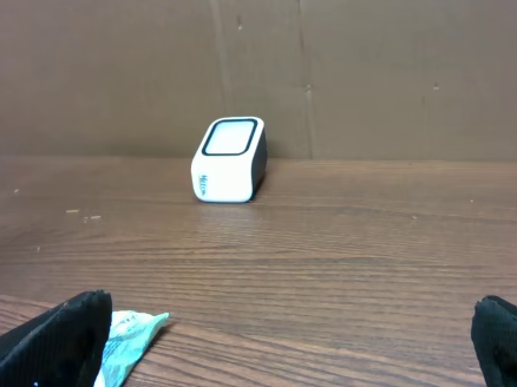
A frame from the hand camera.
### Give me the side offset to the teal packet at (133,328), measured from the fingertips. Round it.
Just about 5in left.

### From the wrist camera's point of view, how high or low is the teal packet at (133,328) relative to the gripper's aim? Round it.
Offset is 7in down.

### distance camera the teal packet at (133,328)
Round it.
Depth: 13in.

